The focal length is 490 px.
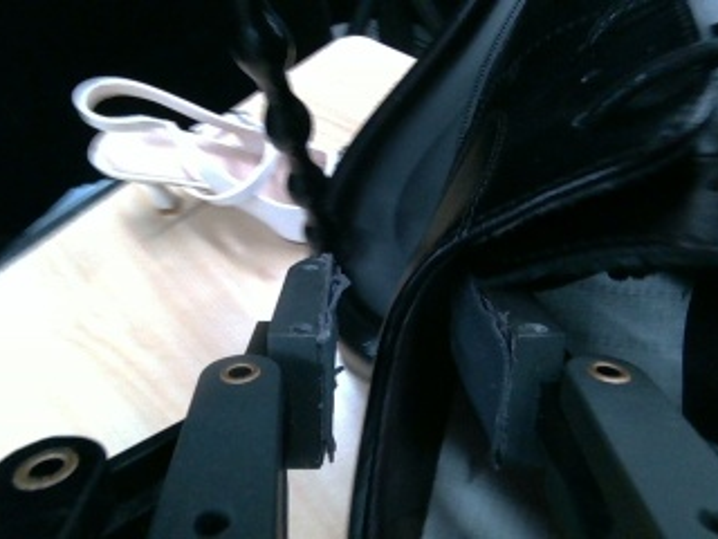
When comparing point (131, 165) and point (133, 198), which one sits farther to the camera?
point (133, 198)

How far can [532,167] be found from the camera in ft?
0.296

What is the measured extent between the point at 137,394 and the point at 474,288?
0.277 meters

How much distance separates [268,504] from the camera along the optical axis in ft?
0.164

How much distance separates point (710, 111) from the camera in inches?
3.20

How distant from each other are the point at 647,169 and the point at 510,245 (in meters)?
0.025

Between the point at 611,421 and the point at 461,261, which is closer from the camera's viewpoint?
the point at 611,421

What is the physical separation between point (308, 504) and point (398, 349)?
19.6 centimetres

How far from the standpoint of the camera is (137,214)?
1.287 ft

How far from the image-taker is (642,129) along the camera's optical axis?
0.275 ft

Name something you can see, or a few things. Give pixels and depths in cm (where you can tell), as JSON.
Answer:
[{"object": "shoe", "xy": [420, 337], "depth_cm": 9.7}, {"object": "white sandal", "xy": [185, 158], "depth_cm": 32.4}, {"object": "table", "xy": [84, 313], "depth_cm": 34.4}, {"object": "black twisted cord", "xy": [286, 124]}]

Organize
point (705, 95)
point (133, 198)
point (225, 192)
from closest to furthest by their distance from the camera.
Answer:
1. point (705, 95)
2. point (225, 192)
3. point (133, 198)

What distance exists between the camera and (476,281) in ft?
0.300

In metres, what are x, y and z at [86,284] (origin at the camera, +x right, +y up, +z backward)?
(-0.202, -0.011, -0.359)

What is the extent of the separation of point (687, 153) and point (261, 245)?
30.3 centimetres

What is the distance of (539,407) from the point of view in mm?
77

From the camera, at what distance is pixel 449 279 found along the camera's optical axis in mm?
95

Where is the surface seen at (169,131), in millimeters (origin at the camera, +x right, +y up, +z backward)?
(-125, 91, -319)
